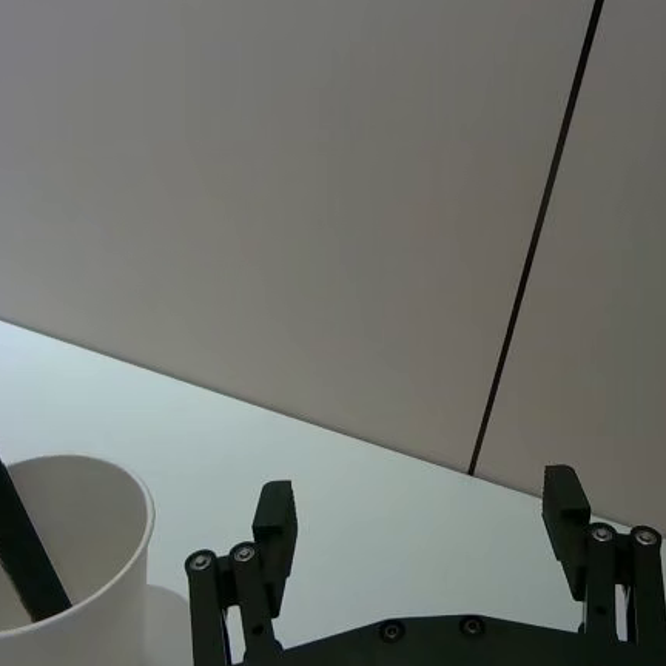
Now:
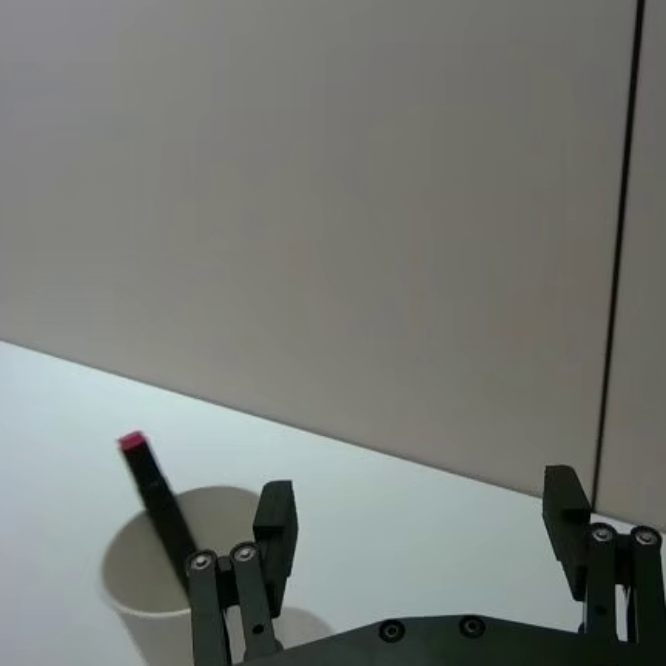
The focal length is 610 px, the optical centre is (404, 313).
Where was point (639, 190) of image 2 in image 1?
[570, 153]
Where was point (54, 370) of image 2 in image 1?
out of view
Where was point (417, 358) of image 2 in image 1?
[299, 305]
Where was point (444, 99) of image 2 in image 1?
[370, 13]
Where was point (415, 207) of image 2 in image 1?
[318, 135]
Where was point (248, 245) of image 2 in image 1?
[100, 153]
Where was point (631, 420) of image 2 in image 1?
[522, 386]
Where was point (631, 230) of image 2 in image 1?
[555, 194]
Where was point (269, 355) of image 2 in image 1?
[117, 286]
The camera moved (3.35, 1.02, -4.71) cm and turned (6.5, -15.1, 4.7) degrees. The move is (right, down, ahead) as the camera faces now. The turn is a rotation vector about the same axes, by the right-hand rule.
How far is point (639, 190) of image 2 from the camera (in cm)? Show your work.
Match in image 1: (570, 153)
Lens distortion: small
Without the rotation = (570, 153) rotated by (-6.5, 15.1, -4.7) degrees = (741, 191)
Shift in x = 741 - 639 = 102 px
Pixels from centre = 741 - 404 = 337 px
Depth = (focal length * move right - pixels from centre * move ahead) / shift = (610 * 3.35 - 337 * (-4.71)) / 102 = (2043.5 - (-1587.27)) / 102 = 3630.77 / 102 = 35.6 cm
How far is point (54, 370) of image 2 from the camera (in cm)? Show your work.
Match in image 1: out of view, so can't triangulate
Depth by eye ≈ 68.2 cm
